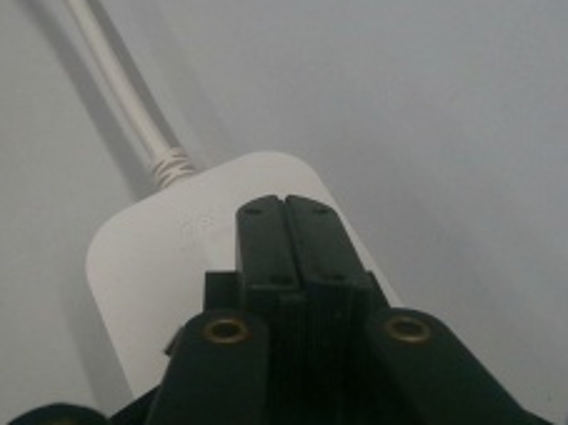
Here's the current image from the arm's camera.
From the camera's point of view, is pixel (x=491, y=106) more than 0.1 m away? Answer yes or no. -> Yes.
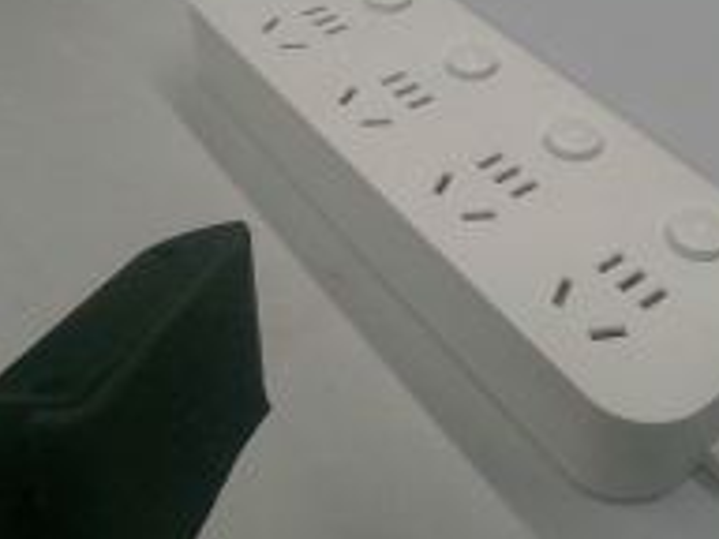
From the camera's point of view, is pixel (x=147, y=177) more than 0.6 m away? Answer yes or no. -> No.
